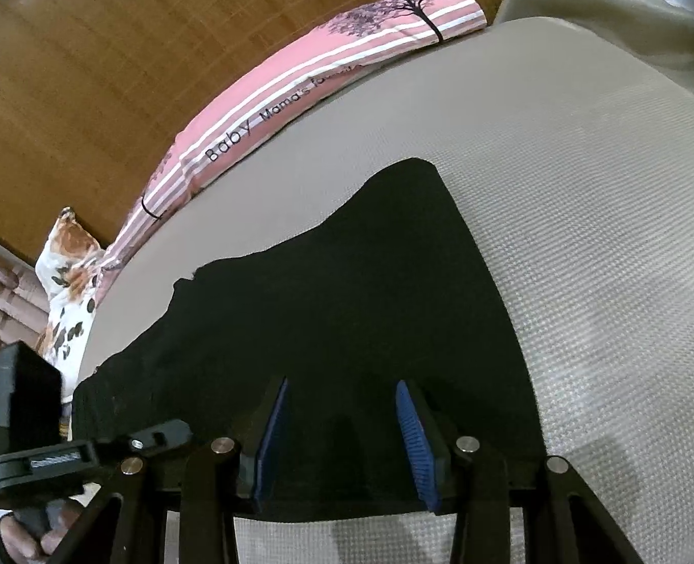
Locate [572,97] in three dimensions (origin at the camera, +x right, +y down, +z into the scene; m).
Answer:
(0.198, -0.167, 0.187)

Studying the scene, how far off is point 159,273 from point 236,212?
18.7 cm

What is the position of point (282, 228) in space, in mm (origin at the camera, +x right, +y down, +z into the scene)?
(-61, -51, 292)

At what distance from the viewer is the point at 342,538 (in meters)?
0.124

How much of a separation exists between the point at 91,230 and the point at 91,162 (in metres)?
0.265

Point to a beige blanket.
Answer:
[624, 20]

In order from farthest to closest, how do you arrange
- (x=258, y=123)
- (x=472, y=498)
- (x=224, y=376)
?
(x=258, y=123) > (x=224, y=376) > (x=472, y=498)

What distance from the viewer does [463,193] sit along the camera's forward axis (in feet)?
0.650

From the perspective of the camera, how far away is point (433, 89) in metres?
0.290

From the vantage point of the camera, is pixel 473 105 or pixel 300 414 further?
pixel 473 105

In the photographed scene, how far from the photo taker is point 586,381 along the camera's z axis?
0.106m

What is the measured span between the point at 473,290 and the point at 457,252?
24 millimetres

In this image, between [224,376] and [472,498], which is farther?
[224,376]

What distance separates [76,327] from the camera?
0.664 meters

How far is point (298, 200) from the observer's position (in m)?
0.302

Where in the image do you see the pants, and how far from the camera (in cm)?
(344,316), 17.9 cm

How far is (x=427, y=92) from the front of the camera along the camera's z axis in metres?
0.291

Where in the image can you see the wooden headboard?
(89,61)

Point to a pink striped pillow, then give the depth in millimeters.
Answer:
(293, 107), 407 millimeters

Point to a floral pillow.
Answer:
[67, 285]

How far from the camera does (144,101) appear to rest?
50.0cm

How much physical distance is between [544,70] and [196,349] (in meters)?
0.432
